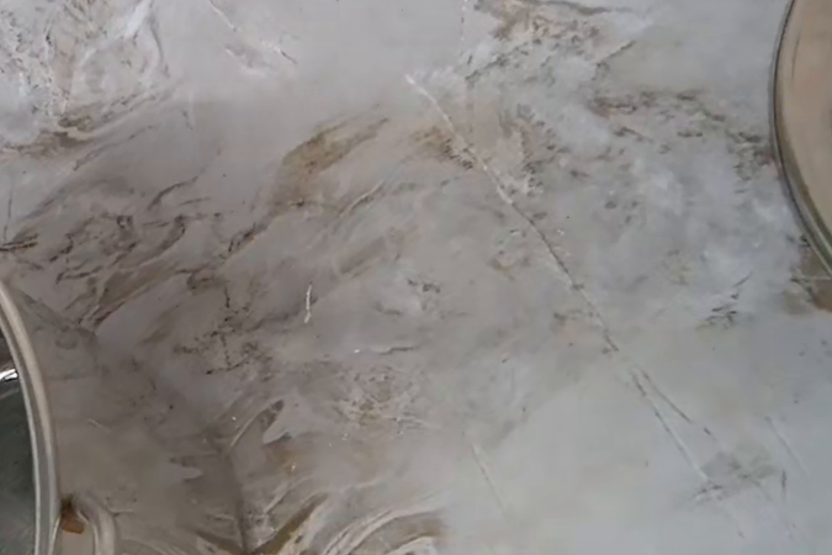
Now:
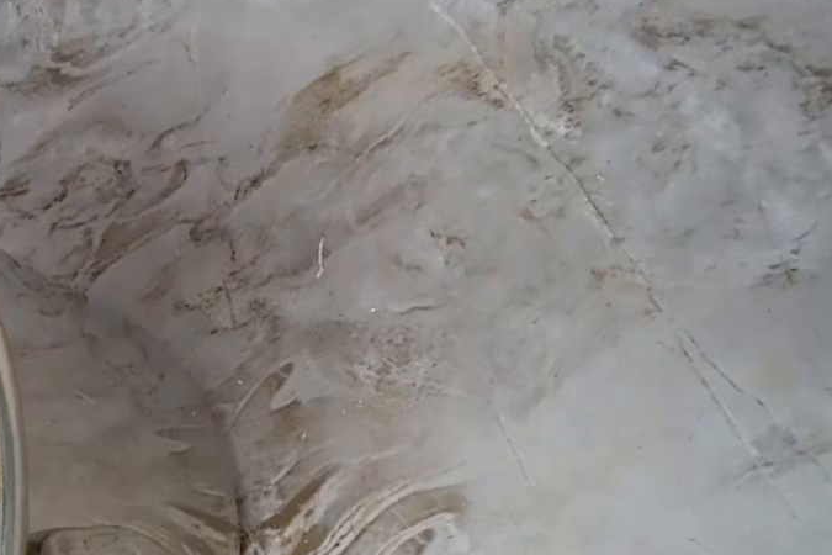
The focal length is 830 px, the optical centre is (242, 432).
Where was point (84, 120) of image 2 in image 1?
[89, 179]
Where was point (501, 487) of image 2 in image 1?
[475, 512]
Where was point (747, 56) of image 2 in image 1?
[687, 124]
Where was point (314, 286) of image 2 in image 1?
[303, 330]
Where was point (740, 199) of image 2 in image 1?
[684, 249]
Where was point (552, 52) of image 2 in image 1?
[516, 120]
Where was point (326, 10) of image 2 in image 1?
[312, 81]
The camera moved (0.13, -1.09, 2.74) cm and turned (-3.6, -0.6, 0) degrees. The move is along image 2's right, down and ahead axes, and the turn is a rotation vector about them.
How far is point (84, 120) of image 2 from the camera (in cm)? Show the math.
Same point in image 1: (89, 179)
Lens distortion: small, but non-square pixels can throw off triangulation
Estimated depth ≈ 44.8 cm
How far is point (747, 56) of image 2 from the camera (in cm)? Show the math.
Same point in image 1: (687, 124)
Lens distortion: small, but non-square pixels can throw off triangulation
Estimated depth ≈ 31.7 cm
